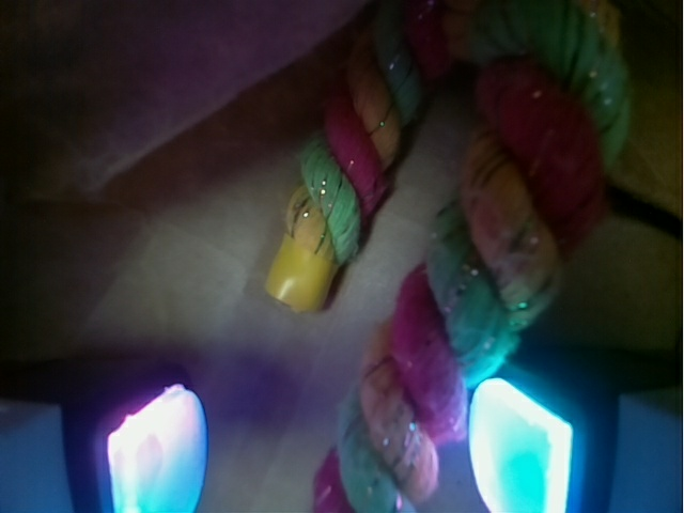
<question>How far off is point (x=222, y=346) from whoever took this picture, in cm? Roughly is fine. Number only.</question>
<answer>8</answer>
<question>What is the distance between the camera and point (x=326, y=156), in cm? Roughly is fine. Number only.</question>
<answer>7</answer>
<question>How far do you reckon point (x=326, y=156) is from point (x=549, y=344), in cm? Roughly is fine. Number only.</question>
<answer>5</answer>
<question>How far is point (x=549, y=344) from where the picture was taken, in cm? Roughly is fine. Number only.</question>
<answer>6</answer>
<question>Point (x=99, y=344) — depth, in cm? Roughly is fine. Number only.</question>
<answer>8</answer>
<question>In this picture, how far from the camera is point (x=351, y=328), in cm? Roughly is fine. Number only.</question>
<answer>7</answer>
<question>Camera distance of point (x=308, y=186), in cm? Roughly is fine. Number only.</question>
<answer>7</answer>
